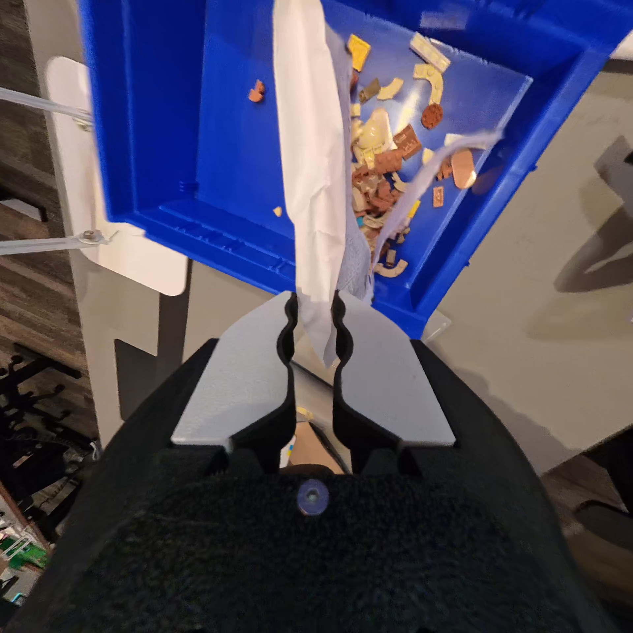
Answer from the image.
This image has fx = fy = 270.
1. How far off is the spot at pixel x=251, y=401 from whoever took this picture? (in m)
0.071 m
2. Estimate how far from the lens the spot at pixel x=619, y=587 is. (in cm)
173.5 cm
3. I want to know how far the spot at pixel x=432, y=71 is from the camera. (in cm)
20.3 cm
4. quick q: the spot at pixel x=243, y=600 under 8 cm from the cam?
yes
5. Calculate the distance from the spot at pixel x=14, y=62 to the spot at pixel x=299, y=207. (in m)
1.775 m
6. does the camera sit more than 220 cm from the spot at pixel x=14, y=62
no
